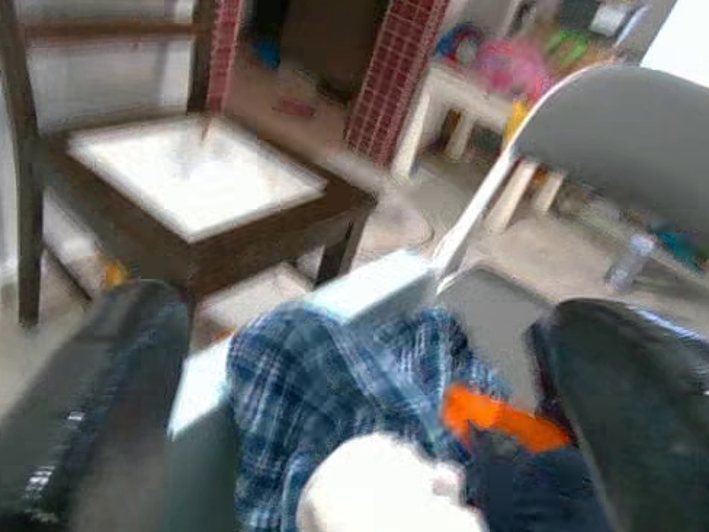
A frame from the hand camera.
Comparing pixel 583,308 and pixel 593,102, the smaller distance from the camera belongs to pixel 583,308.
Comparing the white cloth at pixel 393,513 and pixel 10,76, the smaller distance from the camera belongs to the white cloth at pixel 393,513.
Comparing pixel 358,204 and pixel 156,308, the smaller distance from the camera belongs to pixel 156,308.
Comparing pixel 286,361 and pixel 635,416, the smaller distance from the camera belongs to pixel 635,416.
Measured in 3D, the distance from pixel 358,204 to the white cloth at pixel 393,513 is 29.0 inches.
